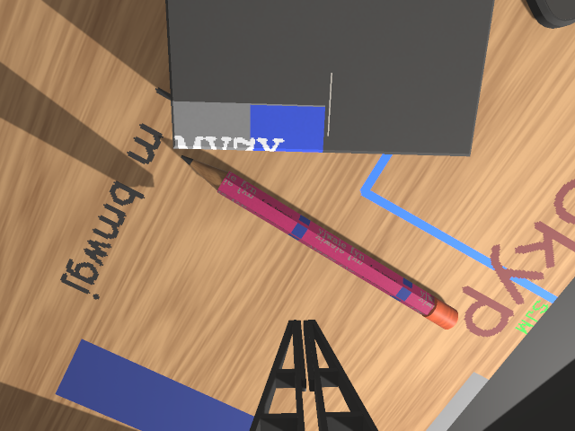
Along the approach direction, how far is the pencil past the fingertips?
Options: 28 mm | 119 mm | 14 mm | 58 mm
Answer: 28 mm
how far forward must the claw go to be level with the surface at [132, 219]
Options: 70 mm | 22 mm | 39 mm
Answer: 39 mm
What is the depth value of the box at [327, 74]?
Options: 59 mm | 98 mm
Answer: 98 mm
Can you confirm the jaws are lined up with the pencil to within 10 mm?
Options: No | Yes
Answer: No
Estimate how much forward motion is left before the fingertips draw level with the surface at [541, 218].
Options: 37 mm | 55 mm
Answer: 37 mm
